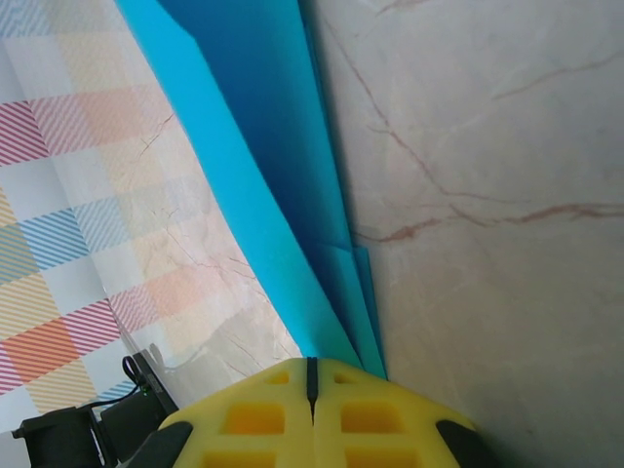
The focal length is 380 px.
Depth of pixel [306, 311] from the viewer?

8.7 cm.

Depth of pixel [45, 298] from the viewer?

63.1 cm.

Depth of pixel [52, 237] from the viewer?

62.1 cm.

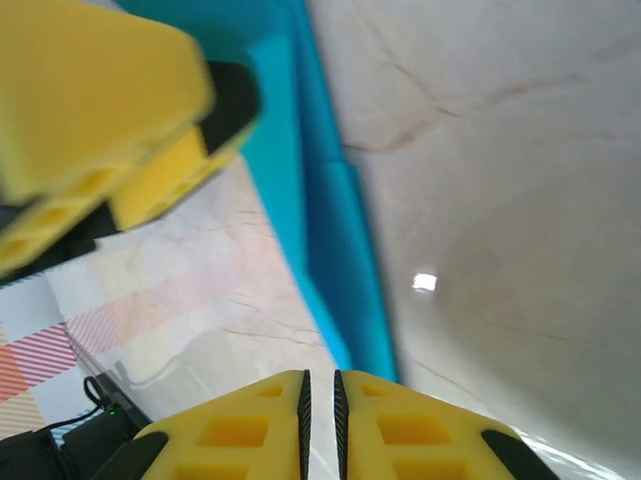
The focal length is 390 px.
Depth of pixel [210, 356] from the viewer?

21.4 cm.

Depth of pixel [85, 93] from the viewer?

6.4 cm.

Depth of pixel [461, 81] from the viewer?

7.4 cm.

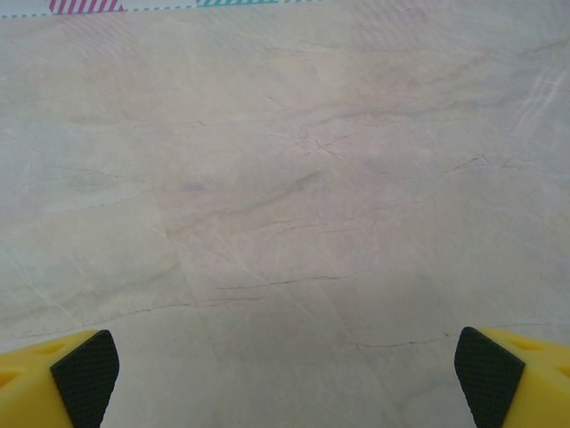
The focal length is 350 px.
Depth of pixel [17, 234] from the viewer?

19.9 cm.

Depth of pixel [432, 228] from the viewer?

18.4 cm.

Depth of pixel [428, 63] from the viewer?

27.4 cm.

